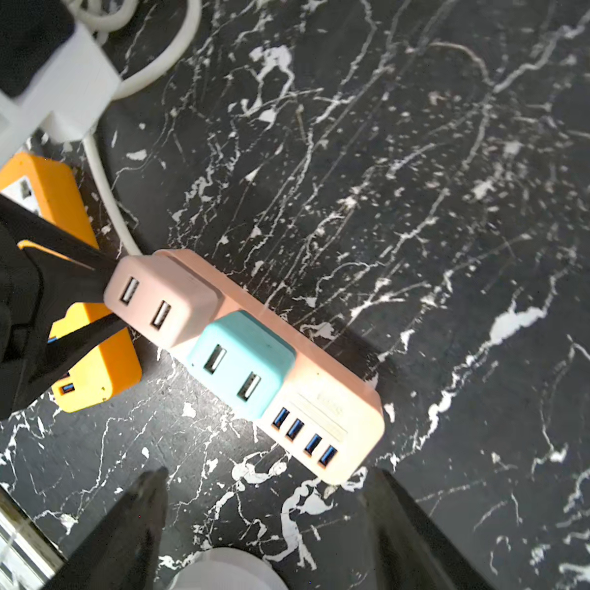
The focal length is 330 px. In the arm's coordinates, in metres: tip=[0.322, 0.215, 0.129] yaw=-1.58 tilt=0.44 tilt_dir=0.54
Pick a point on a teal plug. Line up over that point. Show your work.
Teal plug: pixel (242, 361)
Where the gripper would land: (306, 383)
Gap right in the image ≈ -0.024 m
Gap up in the image ≈ 0.020 m
Image right, in the arm's axes = (cos(yaw), sin(yaw)) = (cos(-1.58), sin(-1.58)) = (-0.009, -1.000)
Image up, in the arm's axes = (-sin(yaw), cos(yaw)) = (1.000, -0.009)
Move = gap right × image right + gap up × image up = -0.024 × (-0.009, -1.000) + 0.020 × (1.000, -0.009) = (0.020, 0.024) m
Target = tip + move = (0.322, 0.215) + (0.020, 0.024) = (0.342, 0.239) m
Length of the move = √(0.020² + 0.024²) = 0.031 m
Lined up already (within 0.02 m)? 0.031 ≥ 0.02, so no
